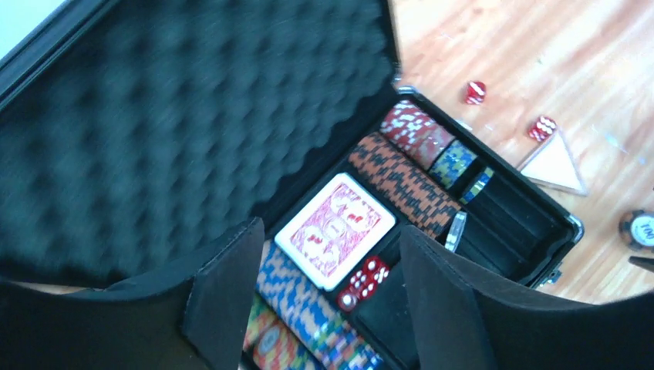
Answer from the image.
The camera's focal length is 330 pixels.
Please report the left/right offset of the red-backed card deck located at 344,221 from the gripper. right by 10 mm
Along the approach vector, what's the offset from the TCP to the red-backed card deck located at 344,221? 94 mm
